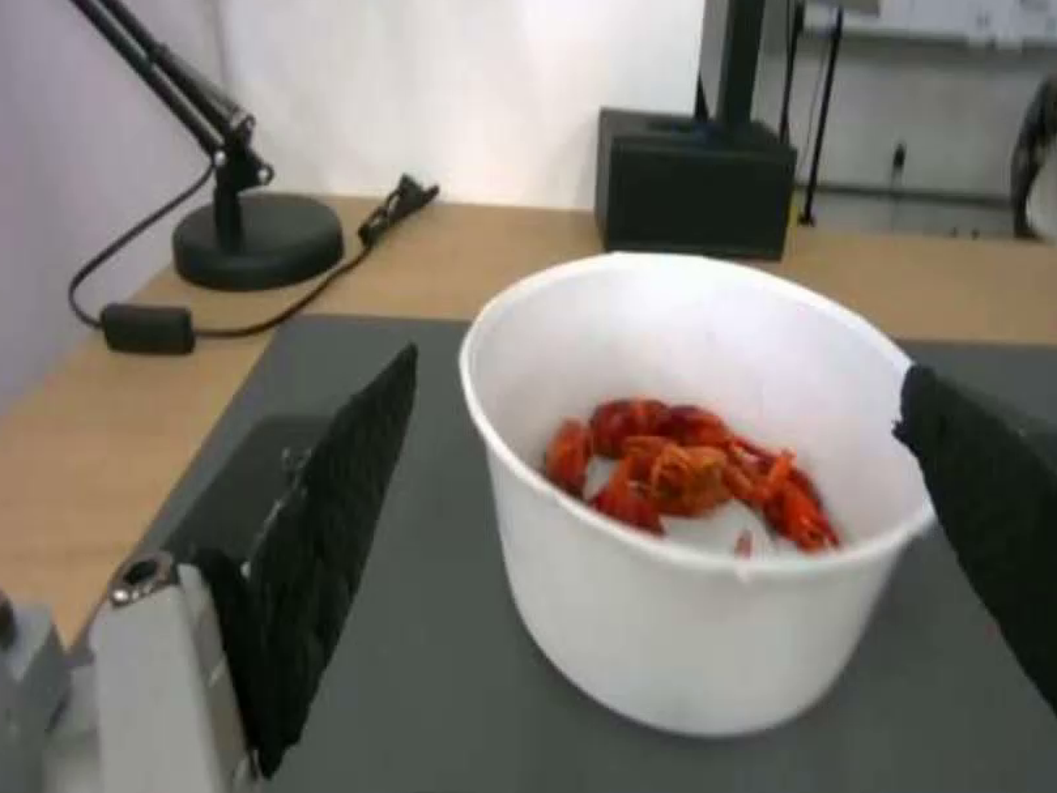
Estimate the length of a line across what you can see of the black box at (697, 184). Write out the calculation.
True span ~ 20.5 cm
Opposite edges: (598, 178), (792, 190)
Span in pixels = sqrt((792 - 598)**2 + (190 - 178)**2) = 194 px
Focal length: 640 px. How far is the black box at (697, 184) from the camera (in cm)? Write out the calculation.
Distance = focal length * true span / span in pixels = 640 * 20.5 / 194 = 67.6 cm
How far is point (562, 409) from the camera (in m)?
0.382
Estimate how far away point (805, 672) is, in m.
0.270
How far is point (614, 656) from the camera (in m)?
0.269
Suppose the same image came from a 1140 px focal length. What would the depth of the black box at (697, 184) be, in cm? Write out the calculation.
Distance = focal length * true span / span in pixels = 1140 * 20.5 / 194 = 120.5 cm
